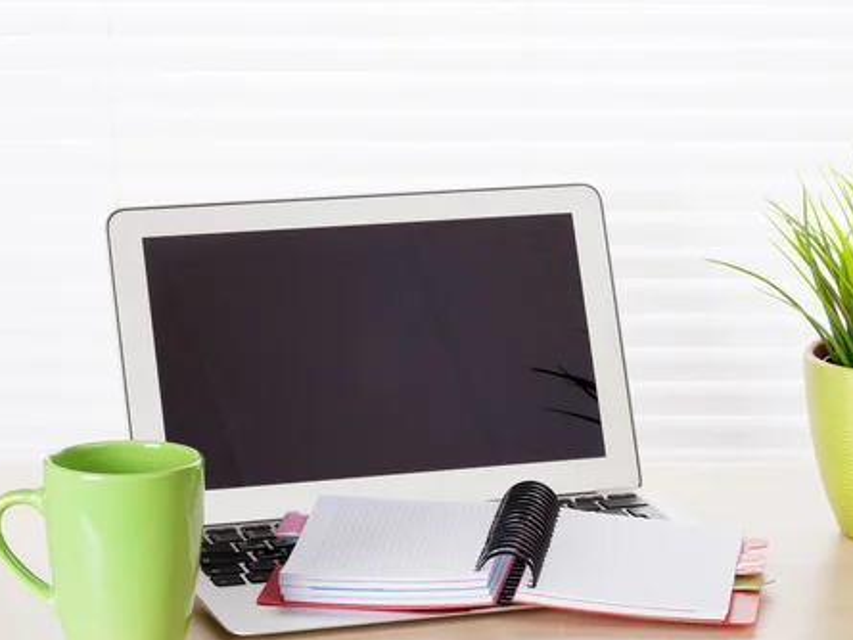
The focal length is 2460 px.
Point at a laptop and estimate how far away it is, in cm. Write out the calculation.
Pixel: (372, 361)
Edge pixels: (123, 376), (622, 349)
Apparent size = sqrt((622 - 123)^2 + (376 - 349)^2) = 500 px
Actual size: about 29.7 cm
Distance from the camera = focal length * actual size / apparent size = 2460 * 29.7 / 500 = 146.1 cm
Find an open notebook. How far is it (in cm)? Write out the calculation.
Pixel: (505, 558)
Edge pixels: (294, 550), (738, 570)
Apparent size = sqrt((738 - 294)^2 + (570 - 550)^2) = 444 px
Actual size: about 23.3 cm
Distance from the camera = focal length * actual size / apparent size = 2460 * 23.3 / 444 = 129.1 cm
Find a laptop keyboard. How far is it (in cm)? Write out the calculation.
Pixel: (271, 550)
Edge pixels: (202, 558), (643, 501)
Apparent size = sqrt((643 - 202)^2 + (558 - 501)^2) = 445 px
Actual size: about 24.4 cm
Distance from the camera = focal length * actual size / apparent size = 2460 * 24.4 / 445 = 134.9 cm
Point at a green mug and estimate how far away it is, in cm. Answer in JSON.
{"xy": [115, 547], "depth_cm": 118.7}
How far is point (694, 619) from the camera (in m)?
1.249
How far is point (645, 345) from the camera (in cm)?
192.2
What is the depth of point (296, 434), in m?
1.440
